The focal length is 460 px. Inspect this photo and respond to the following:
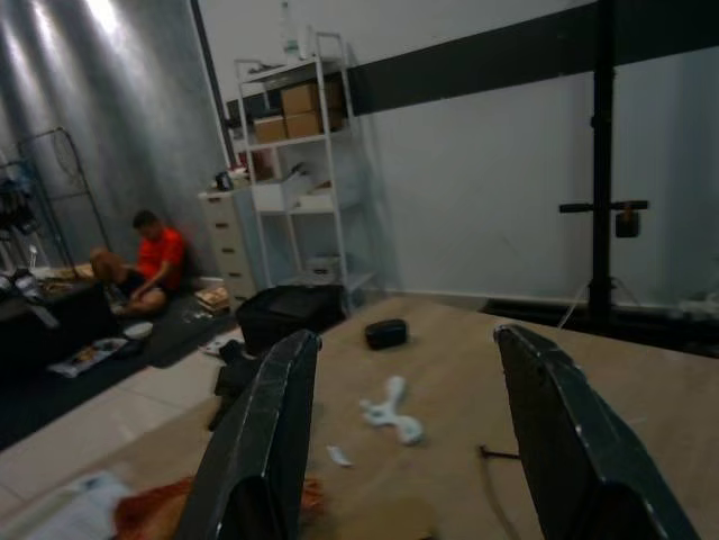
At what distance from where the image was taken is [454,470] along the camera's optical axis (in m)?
0.385

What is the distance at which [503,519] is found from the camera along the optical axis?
1.090ft

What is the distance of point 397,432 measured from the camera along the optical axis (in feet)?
1.460

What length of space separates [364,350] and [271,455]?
55.7 cm

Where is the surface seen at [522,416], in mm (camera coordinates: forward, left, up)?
(91, -31, -29)

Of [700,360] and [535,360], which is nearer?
[535,360]

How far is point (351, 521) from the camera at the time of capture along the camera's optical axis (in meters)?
0.349

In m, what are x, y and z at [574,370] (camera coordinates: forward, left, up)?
(0.082, -0.037, -0.018)

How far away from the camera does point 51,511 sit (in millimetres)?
395

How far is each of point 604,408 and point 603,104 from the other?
1.685m

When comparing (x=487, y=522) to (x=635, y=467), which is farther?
(x=487, y=522)

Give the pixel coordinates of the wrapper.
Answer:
(157, 505)

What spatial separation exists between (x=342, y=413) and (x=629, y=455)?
0.442 meters

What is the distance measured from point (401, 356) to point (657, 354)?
0.287 metres

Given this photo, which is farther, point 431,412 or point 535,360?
point 431,412

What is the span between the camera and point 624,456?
0.068 metres

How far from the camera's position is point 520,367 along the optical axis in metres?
0.094

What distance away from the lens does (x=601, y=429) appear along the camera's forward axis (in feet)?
0.236
